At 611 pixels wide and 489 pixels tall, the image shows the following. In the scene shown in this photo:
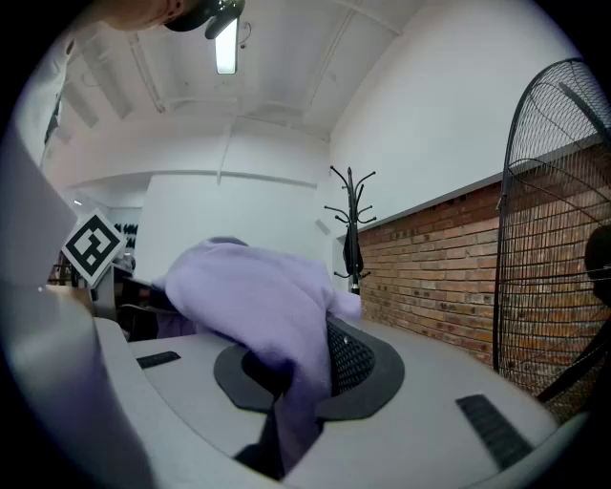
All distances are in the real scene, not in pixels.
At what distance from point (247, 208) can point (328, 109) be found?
67.49 inches

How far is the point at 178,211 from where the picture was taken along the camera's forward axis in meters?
1.263

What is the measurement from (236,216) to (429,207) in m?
1.724

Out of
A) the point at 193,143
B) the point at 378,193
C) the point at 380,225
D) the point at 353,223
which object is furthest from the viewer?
the point at 193,143

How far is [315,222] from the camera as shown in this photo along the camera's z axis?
1745mm

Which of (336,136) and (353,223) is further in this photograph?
(336,136)

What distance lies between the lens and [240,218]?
149.3 centimetres

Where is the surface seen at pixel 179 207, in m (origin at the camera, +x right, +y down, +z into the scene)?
(-1.447, -0.391, 1.274)

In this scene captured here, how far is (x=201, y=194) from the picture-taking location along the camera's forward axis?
4.517 feet

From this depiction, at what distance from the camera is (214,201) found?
55.89 inches

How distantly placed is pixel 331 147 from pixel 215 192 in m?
1.675

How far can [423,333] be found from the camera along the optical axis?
0.663 metres

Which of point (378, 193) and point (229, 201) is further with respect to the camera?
point (229, 201)

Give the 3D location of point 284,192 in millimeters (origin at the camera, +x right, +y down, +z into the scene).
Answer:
(-297, -617, 1705)

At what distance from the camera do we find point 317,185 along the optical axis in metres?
1.804

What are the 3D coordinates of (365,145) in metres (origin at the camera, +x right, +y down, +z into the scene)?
(0.520, -0.902, 1.145)

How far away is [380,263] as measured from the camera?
1132mm

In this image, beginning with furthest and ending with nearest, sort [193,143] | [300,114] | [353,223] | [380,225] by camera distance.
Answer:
[300,114]
[193,143]
[380,225]
[353,223]

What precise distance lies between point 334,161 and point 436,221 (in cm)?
149.3

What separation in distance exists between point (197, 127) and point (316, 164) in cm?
178.4

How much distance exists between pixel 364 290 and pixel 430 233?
79.8cm

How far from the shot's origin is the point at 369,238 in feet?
4.238

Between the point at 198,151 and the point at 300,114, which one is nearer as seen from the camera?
the point at 198,151
